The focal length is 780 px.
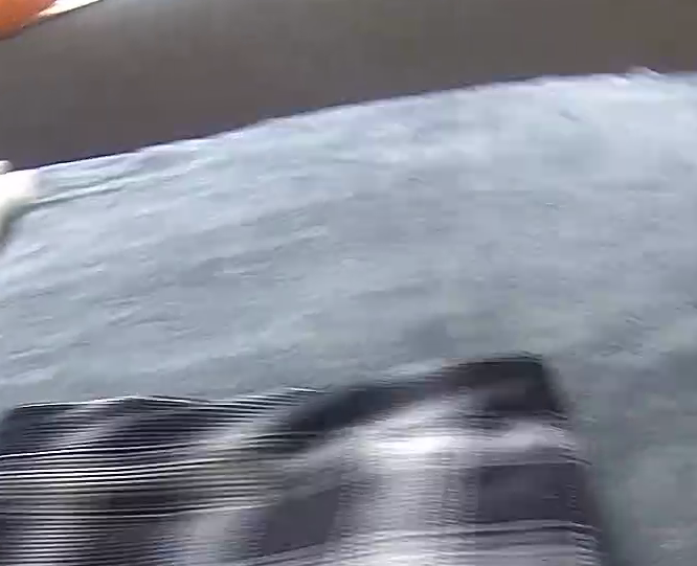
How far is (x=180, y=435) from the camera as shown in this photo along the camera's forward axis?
0.857 ft

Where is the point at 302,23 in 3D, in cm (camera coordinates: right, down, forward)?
(-7.7, -44.9, 127.1)

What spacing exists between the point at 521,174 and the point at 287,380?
215mm

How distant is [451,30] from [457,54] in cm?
4.3

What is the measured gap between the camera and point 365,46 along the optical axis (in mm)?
1269

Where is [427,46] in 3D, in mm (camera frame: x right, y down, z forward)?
(127, -403, 1252)

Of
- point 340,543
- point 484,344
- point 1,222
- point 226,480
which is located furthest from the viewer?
point 1,222

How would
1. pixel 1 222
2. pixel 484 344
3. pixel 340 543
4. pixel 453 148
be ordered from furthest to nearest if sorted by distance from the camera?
pixel 1 222 > pixel 453 148 > pixel 484 344 > pixel 340 543

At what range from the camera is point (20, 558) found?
23.4cm

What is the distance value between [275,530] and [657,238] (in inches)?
9.64

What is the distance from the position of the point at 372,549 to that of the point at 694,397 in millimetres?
137

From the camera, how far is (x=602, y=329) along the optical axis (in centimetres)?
30.3

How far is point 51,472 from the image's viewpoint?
26.2cm

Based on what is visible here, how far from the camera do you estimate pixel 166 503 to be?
24.0 centimetres

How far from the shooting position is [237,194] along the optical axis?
53.4cm

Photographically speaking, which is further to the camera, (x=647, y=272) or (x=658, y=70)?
(x=658, y=70)

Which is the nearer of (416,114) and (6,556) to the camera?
(6,556)

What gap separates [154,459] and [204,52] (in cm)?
117.7

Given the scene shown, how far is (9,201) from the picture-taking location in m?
0.64

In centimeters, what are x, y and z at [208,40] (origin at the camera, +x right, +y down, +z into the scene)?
(-24.1, -43.8, 130.7)

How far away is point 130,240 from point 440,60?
34.32 inches

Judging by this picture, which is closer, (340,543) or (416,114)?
(340,543)

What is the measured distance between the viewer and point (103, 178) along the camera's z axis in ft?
2.24
